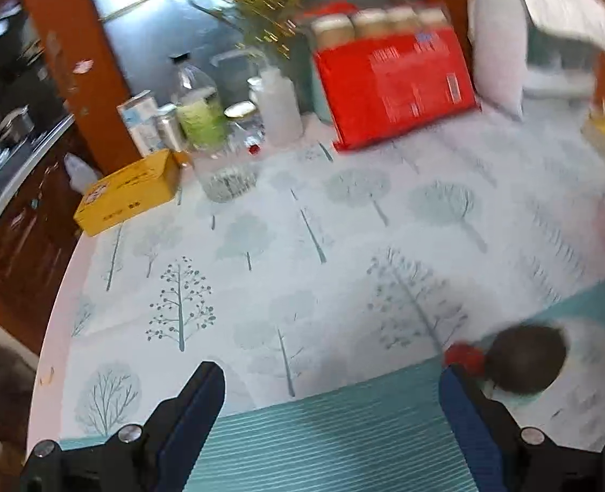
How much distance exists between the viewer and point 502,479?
0.171 feet

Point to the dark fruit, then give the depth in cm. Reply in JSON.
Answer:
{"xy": [526, 357], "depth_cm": 17.6}

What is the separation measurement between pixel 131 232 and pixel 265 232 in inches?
9.13

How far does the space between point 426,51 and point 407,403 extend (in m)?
0.493

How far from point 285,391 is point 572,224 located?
38.2 centimetres

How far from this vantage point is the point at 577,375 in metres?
0.194

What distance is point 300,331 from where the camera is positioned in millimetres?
288

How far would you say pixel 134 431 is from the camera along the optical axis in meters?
0.070

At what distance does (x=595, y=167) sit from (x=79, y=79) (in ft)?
3.031

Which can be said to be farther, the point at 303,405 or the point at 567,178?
the point at 567,178

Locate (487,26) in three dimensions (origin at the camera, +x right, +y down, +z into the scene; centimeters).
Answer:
(31.8, -41.0, 43.1)

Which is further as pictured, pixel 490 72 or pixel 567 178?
pixel 490 72

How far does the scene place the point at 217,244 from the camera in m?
0.394

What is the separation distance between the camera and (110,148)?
1.928 feet

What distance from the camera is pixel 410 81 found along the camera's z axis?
0.438 meters

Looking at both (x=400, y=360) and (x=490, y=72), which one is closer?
(x=400, y=360)

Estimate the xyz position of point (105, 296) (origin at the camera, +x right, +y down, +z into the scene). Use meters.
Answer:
(-0.262, 0.060, 0.377)

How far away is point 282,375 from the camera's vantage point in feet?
0.859
